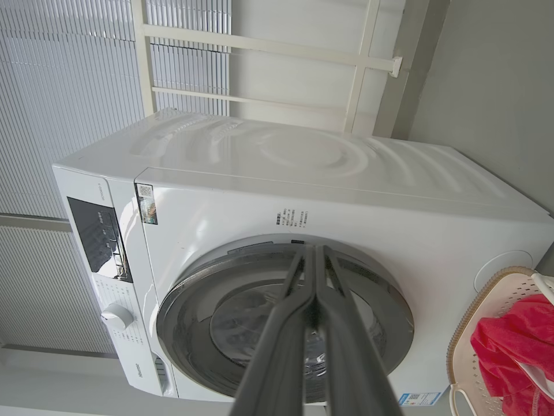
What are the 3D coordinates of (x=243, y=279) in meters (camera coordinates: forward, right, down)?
(0.463, -0.054, 0.115)

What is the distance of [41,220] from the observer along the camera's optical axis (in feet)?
5.23

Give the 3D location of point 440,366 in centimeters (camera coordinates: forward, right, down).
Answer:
(60.7, 37.2, 36.5)

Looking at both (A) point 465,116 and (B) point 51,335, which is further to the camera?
(B) point 51,335

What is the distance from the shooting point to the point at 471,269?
461 millimetres

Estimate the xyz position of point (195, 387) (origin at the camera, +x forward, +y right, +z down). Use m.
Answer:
(0.665, -0.189, 0.416)

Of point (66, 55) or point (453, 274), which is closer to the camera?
point (453, 274)

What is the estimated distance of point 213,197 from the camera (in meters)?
0.42

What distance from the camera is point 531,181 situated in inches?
19.95

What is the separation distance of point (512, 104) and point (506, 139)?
78mm

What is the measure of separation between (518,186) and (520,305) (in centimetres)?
27.4

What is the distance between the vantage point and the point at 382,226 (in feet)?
1.41

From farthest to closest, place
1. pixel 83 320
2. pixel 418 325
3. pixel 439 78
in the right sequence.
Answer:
pixel 83 320 > pixel 439 78 > pixel 418 325

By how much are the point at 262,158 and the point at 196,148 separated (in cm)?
12.8

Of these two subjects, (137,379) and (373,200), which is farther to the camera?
(137,379)

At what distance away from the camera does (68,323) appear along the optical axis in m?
1.94

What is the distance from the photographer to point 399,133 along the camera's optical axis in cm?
108.8

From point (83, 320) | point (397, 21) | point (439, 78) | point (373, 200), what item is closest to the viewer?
point (373, 200)

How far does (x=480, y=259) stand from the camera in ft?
1.47

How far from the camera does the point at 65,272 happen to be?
1.73 meters

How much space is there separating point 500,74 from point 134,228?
0.85 m

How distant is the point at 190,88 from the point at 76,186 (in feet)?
2.98

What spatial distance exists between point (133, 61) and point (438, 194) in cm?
128.5
